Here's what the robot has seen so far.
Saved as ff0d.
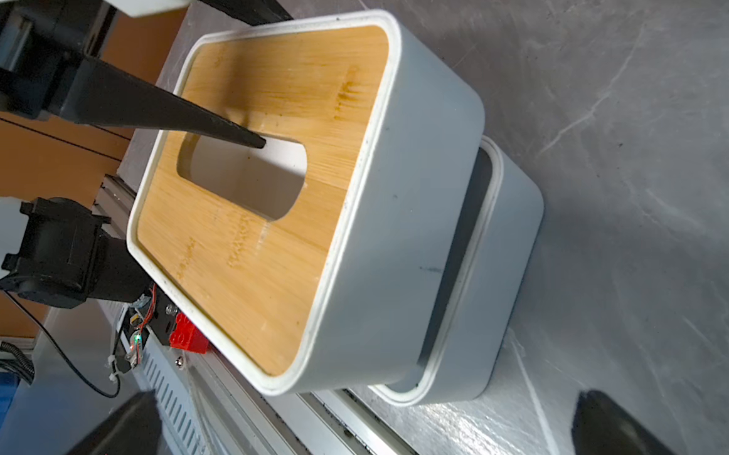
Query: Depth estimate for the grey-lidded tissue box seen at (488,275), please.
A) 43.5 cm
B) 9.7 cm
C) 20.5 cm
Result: C
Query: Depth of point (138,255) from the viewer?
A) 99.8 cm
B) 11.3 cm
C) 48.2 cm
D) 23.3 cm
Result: D
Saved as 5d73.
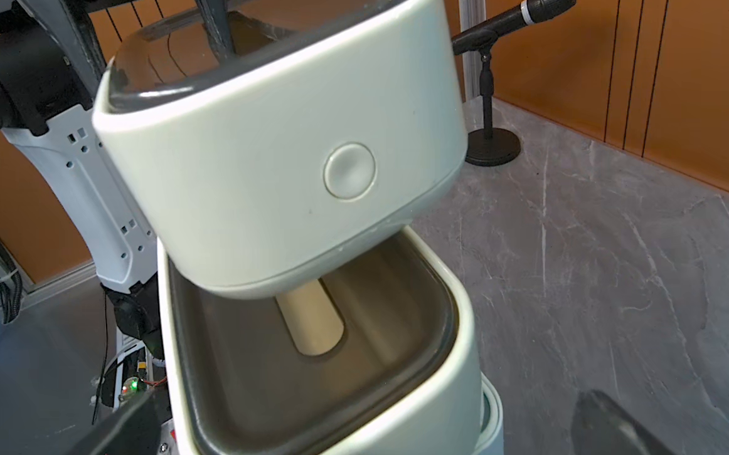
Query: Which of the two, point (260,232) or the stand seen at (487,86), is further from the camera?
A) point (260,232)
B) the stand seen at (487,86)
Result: B
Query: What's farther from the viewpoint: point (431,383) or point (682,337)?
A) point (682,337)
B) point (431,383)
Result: A
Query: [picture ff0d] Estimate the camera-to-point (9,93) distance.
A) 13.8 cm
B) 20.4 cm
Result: A
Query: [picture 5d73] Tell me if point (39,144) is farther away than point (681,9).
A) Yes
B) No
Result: B
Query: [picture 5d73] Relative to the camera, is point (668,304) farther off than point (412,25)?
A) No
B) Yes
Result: B
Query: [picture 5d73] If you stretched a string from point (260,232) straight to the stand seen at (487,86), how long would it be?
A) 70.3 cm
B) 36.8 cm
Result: A
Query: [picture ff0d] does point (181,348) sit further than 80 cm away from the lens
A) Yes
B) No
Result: B
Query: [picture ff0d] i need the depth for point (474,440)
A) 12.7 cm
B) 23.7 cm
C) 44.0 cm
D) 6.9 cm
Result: B
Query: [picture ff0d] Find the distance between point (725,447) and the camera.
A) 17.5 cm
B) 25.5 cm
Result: A
